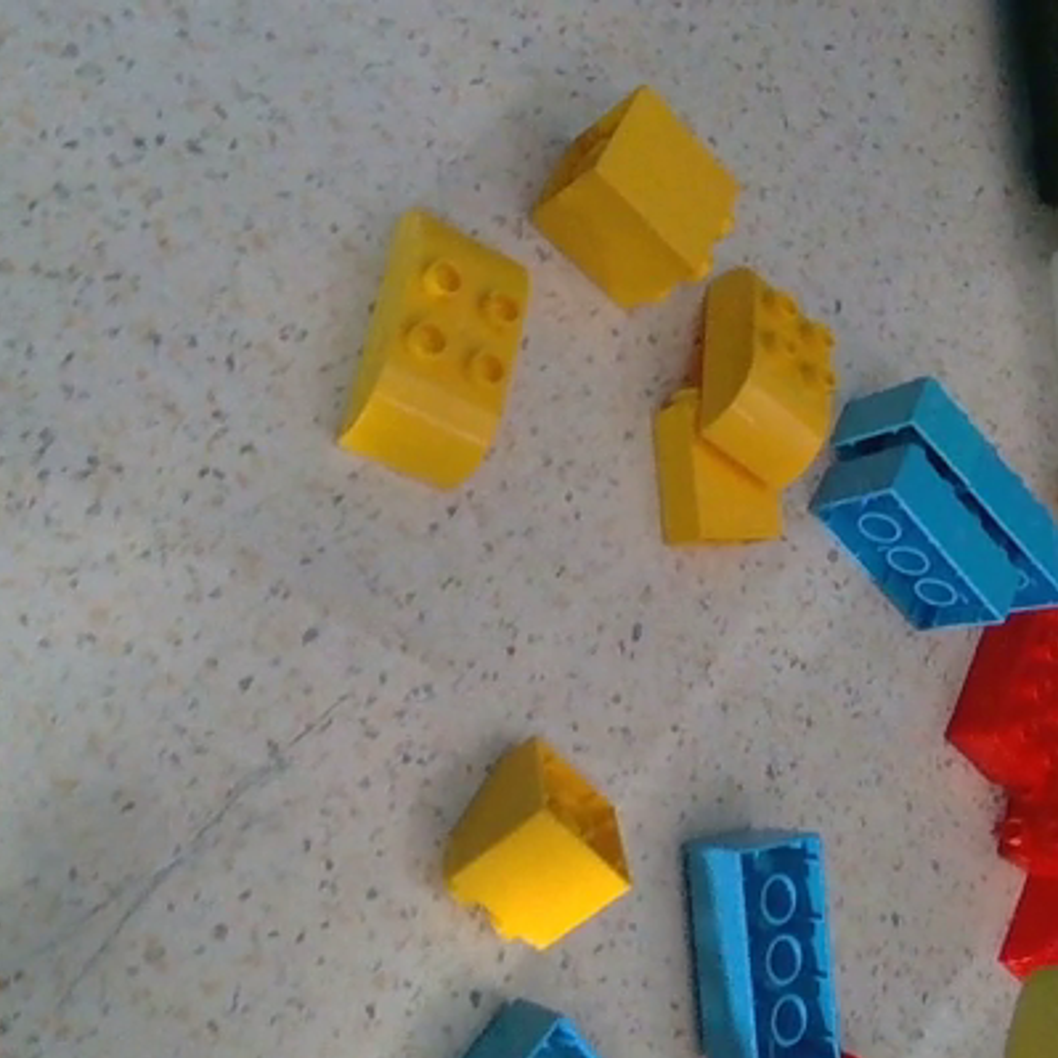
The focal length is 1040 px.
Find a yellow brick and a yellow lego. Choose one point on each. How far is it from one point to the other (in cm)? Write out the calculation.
Yellow brick: pixel (536, 860), depth ≈ 23.4 cm
Yellow lego: pixel (441, 346), depth ≈ 23.5 cm
Difference in the image plane ≈ 11.9 cm
Depth difference = 23.5 − 23.4 = 0.1 cm
Distance = √(difference in the image plane² + depth difference²) = √(11.9² + 0.1²) = 11.9 cm
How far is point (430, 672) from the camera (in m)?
0.25
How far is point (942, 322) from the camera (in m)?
0.37
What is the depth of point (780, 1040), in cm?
27.0
